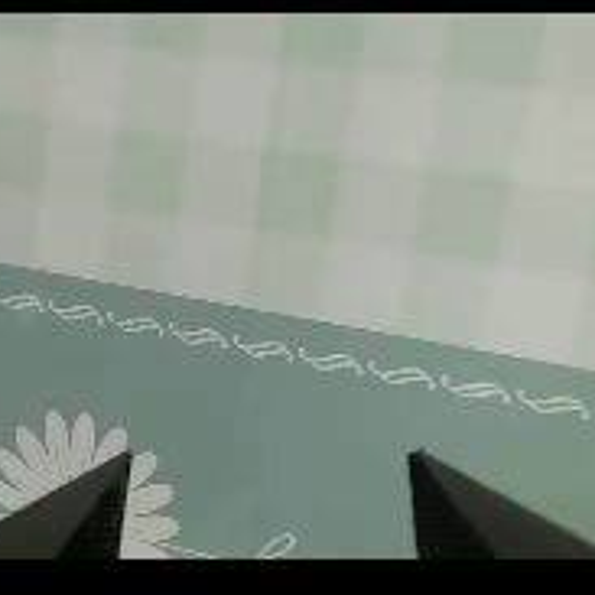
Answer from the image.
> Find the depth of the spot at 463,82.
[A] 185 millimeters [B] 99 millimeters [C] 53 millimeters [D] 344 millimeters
[D]
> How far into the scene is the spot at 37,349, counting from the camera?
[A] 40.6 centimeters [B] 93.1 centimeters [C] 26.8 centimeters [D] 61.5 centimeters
[A]
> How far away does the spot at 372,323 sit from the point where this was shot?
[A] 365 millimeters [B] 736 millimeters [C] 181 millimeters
[A]
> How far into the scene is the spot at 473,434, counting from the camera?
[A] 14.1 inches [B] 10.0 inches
[A]
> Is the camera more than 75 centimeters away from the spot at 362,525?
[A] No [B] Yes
[A]
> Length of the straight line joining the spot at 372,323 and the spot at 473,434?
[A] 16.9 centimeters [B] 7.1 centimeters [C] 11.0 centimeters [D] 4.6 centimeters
[B]
